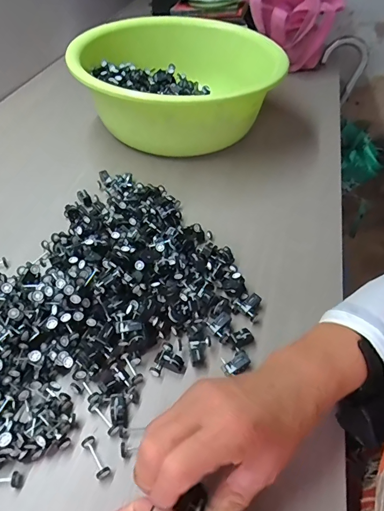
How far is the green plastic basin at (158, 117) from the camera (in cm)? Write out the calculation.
Edges: (65, 64), (289, 64)
Real size ~ 35.4 cm
Apparent size = 289 - 65 = 224 px
Focal length ~ 380 px
Distance = focal length * real size / apparent size = 380 * 35.4 / 224 = 60.1 cm
